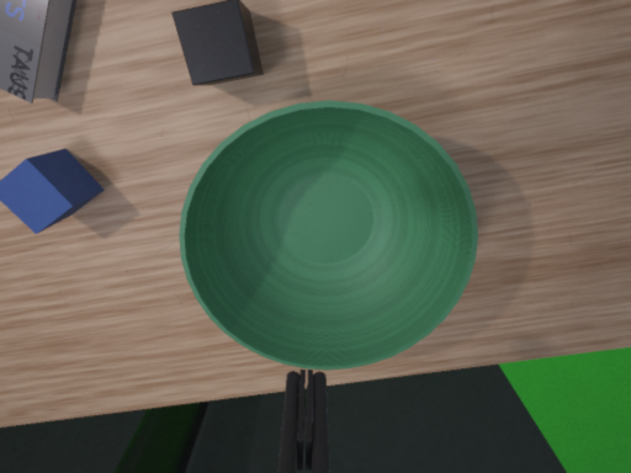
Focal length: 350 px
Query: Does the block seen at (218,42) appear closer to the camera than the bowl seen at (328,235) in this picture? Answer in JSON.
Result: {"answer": true}
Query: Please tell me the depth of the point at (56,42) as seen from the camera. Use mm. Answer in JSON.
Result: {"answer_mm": 206}
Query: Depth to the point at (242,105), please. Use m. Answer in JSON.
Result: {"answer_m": 0.23}
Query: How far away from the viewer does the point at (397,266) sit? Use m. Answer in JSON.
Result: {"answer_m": 0.25}
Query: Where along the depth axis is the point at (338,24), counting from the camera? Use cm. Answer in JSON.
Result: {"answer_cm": 21}
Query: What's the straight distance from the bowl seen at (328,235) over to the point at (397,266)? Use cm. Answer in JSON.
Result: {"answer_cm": 6}
